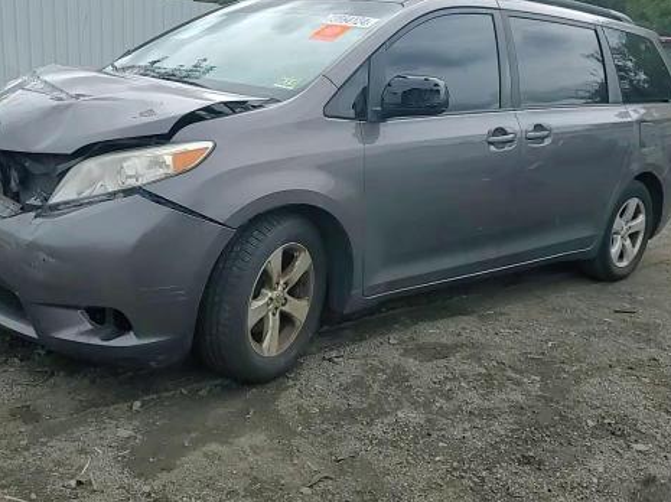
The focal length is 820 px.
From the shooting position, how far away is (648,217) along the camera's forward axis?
5986 millimetres

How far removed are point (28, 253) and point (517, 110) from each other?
2.80m

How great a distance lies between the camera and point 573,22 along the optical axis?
527 cm

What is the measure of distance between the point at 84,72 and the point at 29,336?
1.54 meters

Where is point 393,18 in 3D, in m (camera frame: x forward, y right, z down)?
(4.00, 0.28, -1.14)

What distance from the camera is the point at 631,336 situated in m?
4.74

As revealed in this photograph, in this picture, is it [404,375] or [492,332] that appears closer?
[404,375]

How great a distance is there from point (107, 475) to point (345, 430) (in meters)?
0.95

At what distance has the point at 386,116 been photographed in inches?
150

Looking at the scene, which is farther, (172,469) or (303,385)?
(303,385)

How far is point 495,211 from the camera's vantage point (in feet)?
14.6

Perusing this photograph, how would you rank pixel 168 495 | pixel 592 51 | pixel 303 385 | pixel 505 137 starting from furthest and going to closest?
pixel 592 51 > pixel 505 137 > pixel 303 385 > pixel 168 495

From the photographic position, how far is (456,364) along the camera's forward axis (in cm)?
403

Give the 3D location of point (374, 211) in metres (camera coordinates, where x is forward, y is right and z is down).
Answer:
(3.79, 0.18, -0.18)

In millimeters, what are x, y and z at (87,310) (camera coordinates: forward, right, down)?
(3094, -949, 229)

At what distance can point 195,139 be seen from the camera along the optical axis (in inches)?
126

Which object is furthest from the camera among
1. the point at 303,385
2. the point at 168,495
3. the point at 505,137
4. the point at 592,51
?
the point at 592,51

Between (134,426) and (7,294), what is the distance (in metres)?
0.77

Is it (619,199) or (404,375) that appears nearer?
(404,375)

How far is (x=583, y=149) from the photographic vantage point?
5.04m

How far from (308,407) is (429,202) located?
123cm

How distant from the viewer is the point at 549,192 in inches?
190

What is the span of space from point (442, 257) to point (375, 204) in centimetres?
63
